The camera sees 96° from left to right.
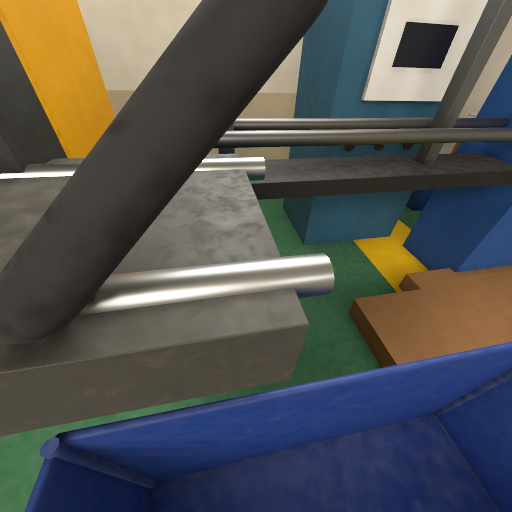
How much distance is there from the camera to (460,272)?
1691 millimetres

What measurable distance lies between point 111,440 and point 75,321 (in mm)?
288

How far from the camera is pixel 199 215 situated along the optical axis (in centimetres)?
38.2

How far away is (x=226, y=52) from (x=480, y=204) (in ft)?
6.60

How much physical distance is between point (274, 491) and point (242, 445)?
249mm

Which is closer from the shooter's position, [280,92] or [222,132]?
[222,132]

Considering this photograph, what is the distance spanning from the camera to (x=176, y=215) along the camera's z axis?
38.0 cm

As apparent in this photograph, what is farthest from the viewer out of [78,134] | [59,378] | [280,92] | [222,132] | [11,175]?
[280,92]

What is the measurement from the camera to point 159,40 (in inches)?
87.85

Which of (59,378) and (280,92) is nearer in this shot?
(59,378)

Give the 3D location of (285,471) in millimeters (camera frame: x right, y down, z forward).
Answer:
(93, 676, 716)

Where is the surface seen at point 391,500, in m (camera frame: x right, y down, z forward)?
(0.401, 0.724, 0.675)

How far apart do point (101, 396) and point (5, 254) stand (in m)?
0.23

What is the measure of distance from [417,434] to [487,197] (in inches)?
58.60

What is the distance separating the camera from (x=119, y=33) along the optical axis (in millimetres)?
2152

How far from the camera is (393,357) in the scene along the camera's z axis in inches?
46.65

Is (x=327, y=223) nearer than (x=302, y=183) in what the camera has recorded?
No

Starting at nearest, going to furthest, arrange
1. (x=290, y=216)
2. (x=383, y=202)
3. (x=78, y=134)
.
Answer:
(x=78, y=134)
(x=383, y=202)
(x=290, y=216)

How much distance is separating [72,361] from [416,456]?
1.05 metres

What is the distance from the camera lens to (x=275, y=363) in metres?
0.28

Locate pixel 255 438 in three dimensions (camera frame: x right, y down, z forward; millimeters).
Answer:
(-1, 453, 566)

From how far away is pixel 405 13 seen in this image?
3.791 ft

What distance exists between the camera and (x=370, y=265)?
6.325 feet
